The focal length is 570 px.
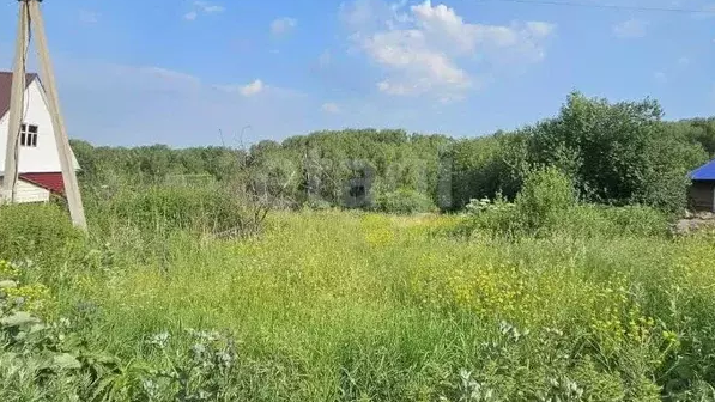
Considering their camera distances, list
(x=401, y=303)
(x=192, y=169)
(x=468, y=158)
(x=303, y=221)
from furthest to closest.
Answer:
(x=468, y=158), (x=192, y=169), (x=303, y=221), (x=401, y=303)

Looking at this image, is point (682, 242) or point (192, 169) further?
point (192, 169)

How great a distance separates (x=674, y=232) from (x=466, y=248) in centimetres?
544

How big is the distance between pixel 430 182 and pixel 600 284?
864 inches

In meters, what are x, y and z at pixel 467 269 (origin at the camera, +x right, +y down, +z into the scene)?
(1.15, 0.71, 5.96)

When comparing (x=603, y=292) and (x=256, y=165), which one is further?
(x=256, y=165)

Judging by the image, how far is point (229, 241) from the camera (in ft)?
29.3

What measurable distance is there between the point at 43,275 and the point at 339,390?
3.99 m

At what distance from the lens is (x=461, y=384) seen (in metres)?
2.09

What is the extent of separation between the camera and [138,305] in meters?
4.56

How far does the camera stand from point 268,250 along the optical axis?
754 centimetres

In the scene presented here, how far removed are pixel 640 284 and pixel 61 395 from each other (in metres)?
4.53

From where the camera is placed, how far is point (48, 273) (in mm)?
5697

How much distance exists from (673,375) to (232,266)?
447 cm

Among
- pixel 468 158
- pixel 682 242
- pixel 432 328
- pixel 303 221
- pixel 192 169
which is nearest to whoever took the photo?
pixel 432 328

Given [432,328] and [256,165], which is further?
[256,165]

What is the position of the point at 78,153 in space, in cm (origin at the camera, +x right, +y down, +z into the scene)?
(-1461, -249, 2967)

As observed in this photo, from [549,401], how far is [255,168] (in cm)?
1147

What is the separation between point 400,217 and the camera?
61.1 feet

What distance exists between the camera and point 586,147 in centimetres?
1912

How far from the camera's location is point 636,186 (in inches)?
714

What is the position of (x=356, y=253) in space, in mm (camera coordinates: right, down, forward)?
(-16, 703, 7753)

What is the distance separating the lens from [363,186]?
2546 cm
